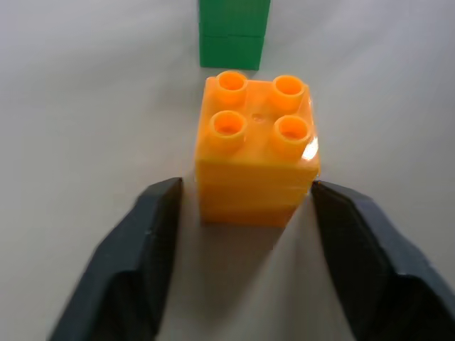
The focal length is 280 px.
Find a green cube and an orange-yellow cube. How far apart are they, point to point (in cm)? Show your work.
Green cube: pixel (234, 32), depth ~ 12.7 cm
Orange-yellow cube: pixel (256, 149), depth ~ 7.5 cm
Offset in the image plane ~ 5.8 cm
Depth offset = 12.7 - 7.5 = 5.2 cm
Total distance = sqrt(offset in the image plane**2 + depth offset**2) = sqrt(5.8**2 + 5.2**2) = 7.8 cm
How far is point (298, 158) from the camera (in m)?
0.07
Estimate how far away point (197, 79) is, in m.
0.14
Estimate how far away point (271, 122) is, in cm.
8.1
